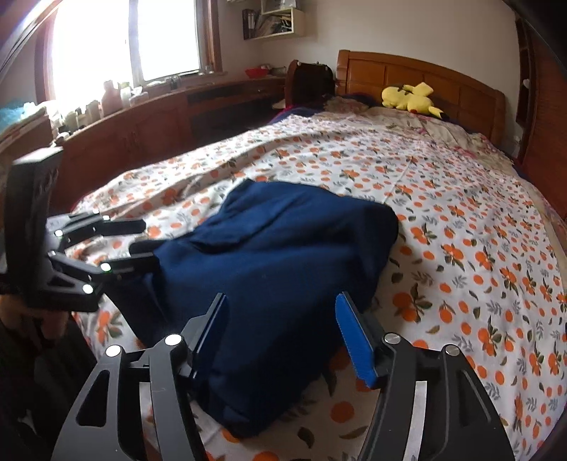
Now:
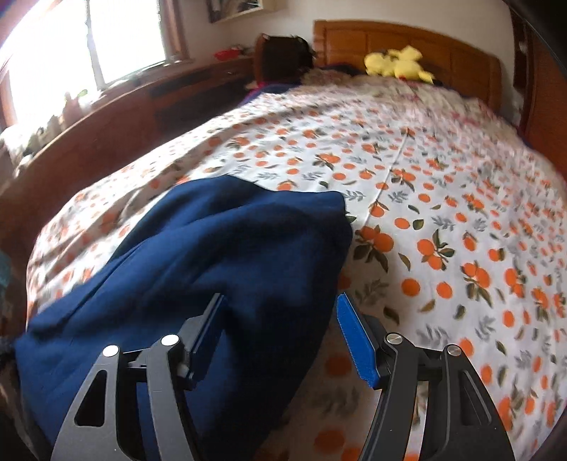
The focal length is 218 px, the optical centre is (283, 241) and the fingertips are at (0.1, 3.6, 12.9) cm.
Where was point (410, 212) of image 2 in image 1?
[406, 211]
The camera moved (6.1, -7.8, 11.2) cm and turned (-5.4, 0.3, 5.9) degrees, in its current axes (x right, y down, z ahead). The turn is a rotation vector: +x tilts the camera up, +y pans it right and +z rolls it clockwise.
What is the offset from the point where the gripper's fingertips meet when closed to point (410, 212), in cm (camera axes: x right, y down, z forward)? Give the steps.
Match in image 1: (406, 211)
Lens distortion: too large to triangulate
Depth by eye ≈ 25.6 cm
Right of the camera ≈ 17.0 cm
Down from the camera ≈ -3.8 cm
From the fingertips = (right, down, depth) − fingertips = (17.0, -3.8, 25.6) − (0.1, 3.6, 12.9) = (16.9, -7.4, 12.7) cm
Would closing now pinch that exact spot? no
